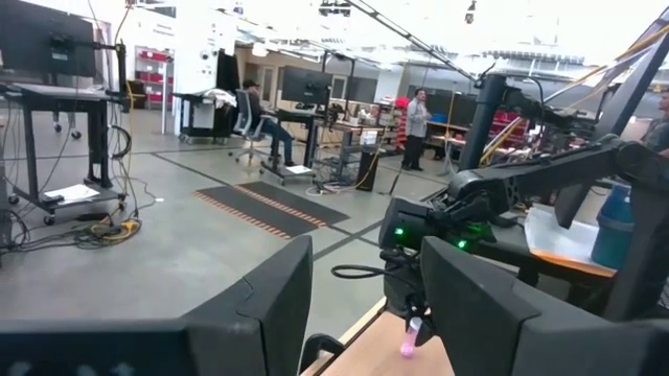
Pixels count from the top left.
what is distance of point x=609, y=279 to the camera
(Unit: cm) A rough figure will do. 74 cm
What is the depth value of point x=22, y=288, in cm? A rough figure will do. 181 cm
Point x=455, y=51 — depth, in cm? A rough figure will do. 520 cm
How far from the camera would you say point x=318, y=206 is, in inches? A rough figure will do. 145 in
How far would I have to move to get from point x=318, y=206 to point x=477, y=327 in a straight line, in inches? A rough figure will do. 142 in
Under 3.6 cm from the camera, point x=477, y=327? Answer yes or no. no
